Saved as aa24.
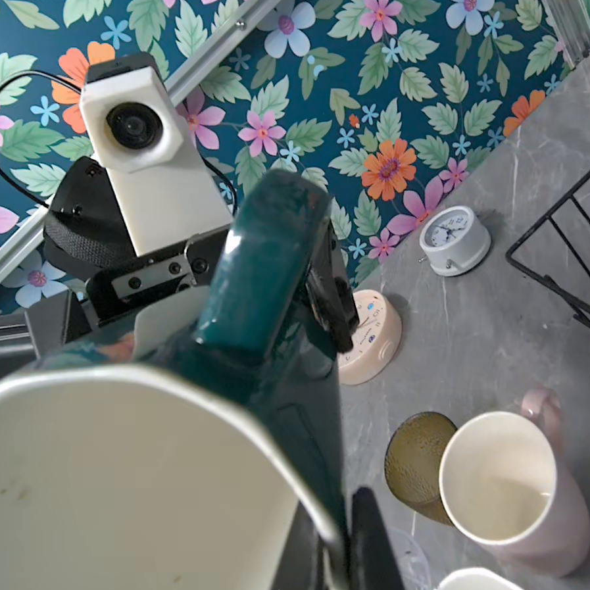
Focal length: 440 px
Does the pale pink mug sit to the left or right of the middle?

right

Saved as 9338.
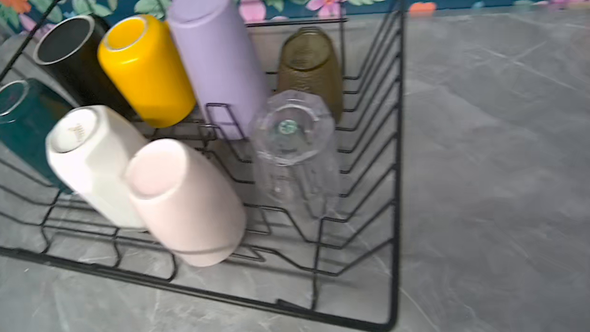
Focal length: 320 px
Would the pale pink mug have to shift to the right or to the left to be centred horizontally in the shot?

right

